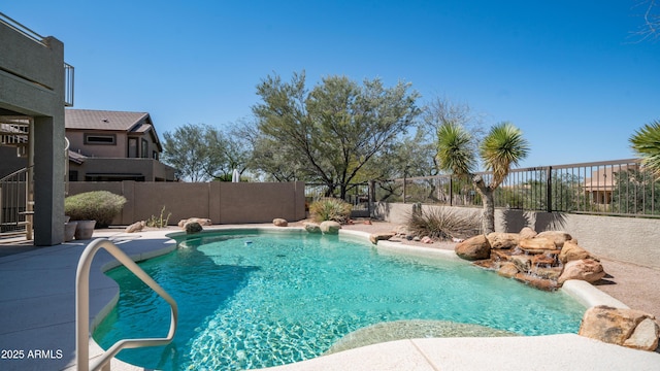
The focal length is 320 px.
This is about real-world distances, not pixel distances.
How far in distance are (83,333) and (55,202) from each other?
7.72 metres

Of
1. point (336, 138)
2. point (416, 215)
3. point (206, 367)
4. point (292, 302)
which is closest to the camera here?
point (206, 367)

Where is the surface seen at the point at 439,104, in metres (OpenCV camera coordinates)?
(7.48, -5.51, 21.94)

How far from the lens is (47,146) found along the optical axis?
747 cm

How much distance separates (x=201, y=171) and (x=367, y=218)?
21.5 meters

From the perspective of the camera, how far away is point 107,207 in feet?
40.0

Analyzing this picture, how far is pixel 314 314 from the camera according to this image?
4586mm

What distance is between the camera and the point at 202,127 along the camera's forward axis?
31.8 meters

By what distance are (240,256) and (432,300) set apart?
17.2 feet

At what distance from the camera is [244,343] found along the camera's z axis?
367 centimetres

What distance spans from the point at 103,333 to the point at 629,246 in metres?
8.82

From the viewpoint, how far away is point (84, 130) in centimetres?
2108

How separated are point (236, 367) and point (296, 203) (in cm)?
1293

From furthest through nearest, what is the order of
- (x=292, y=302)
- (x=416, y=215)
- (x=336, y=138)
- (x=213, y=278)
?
(x=336, y=138) > (x=416, y=215) > (x=213, y=278) > (x=292, y=302)

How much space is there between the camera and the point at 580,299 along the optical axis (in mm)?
4820

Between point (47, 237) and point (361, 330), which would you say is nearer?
point (361, 330)

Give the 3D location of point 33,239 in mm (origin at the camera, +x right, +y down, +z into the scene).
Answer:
(-7528, 1375, 8180)

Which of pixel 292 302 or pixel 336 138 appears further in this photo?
pixel 336 138

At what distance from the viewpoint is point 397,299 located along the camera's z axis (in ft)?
17.3

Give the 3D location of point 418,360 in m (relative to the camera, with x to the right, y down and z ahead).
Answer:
(0.71, 1.41, 2.60)

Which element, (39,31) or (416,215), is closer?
(39,31)

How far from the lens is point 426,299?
5.25 metres

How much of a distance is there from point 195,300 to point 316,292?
196 centimetres
